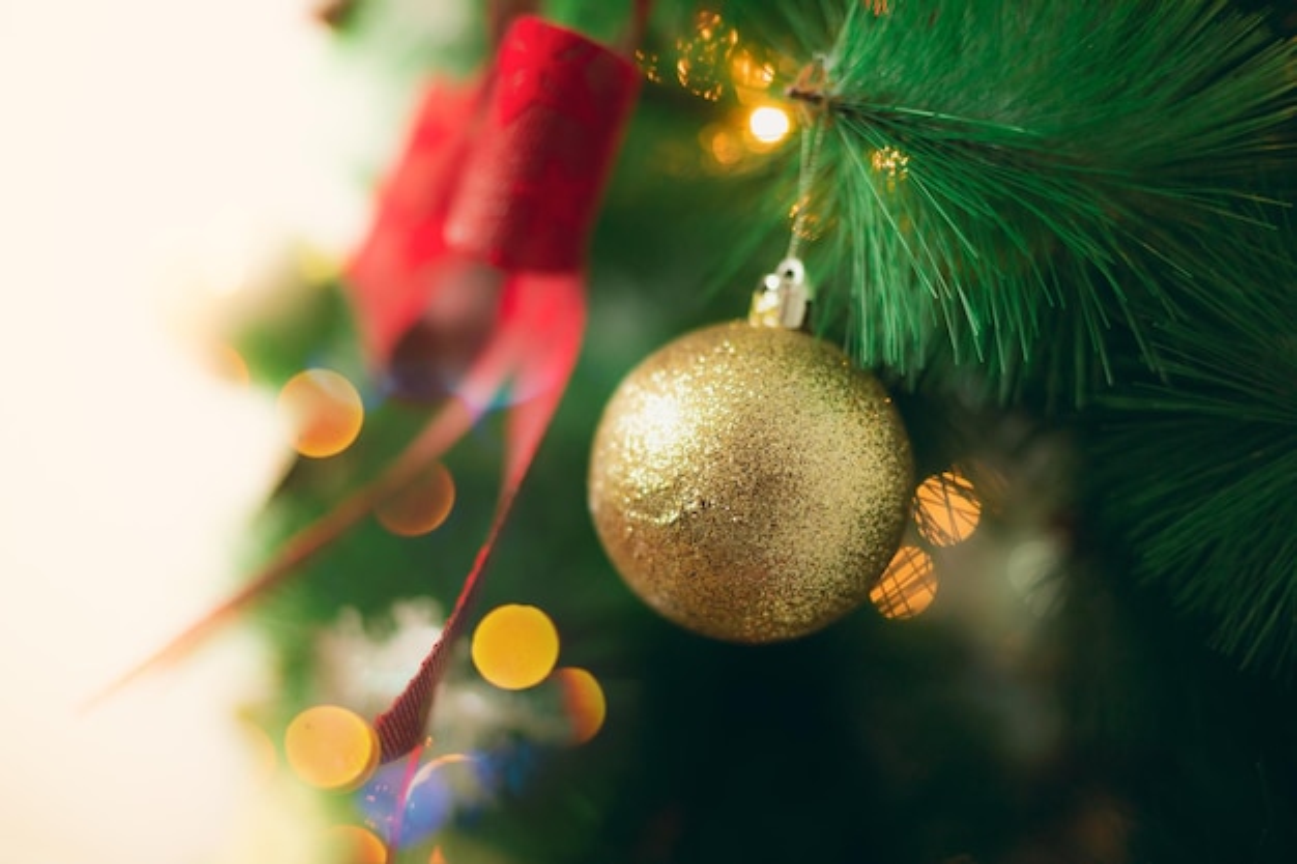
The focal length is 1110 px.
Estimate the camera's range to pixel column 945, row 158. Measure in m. 0.181 metres
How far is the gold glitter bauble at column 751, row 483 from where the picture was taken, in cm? 19.5 centimetres
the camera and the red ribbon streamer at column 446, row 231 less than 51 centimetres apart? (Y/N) Y
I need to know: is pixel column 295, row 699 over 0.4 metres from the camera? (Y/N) N
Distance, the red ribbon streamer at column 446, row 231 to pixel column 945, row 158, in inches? 4.7 inches
